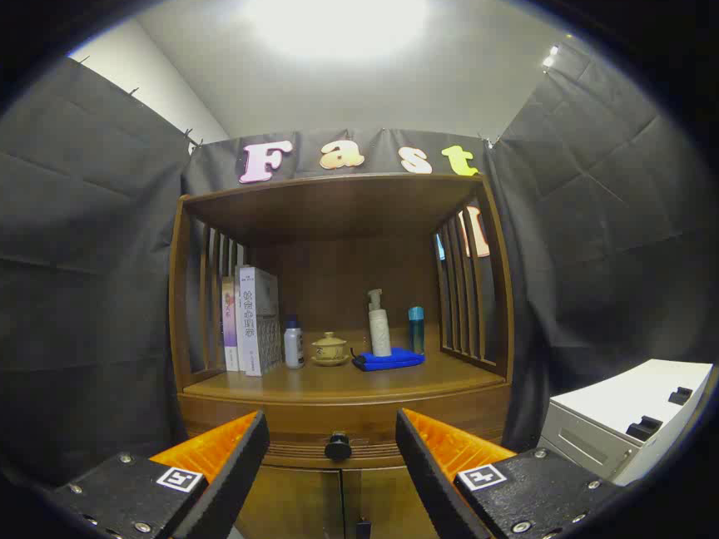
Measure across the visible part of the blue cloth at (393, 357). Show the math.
Actual span ≈ 14.5 cm
Opposite edges: (353, 362), (420, 354)
Apparent span = sqrt((420 - 353)^2 + (362 - 354)^2) = 67 px
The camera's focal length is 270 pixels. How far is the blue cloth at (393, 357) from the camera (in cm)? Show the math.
Depth = focal length * actual span / apparent span = 270 * 14.5 / 67 = 58.4 cm
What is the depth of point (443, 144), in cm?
136.9
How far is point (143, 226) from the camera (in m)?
0.945
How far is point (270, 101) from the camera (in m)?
1.987
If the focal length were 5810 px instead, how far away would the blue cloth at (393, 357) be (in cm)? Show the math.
Depth = focal length * actual span / apparent span = 5810 * 14.5 / 67 = 1257.4 cm
